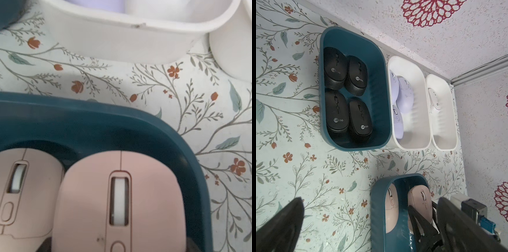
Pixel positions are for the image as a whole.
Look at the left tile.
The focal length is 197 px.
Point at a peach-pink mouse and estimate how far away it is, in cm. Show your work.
Position in the image: (118, 240)
Opposite edges: (52, 233), (185, 233)
Apparent size = 185 − 52 = 133 px
Real size ≈ 5.6 cm
Distance = focal length × real size / apparent size = 197 × 5.6 / 133 = 8.3 cm
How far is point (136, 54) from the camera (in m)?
0.18
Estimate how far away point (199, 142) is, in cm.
19.0
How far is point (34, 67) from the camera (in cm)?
17.9
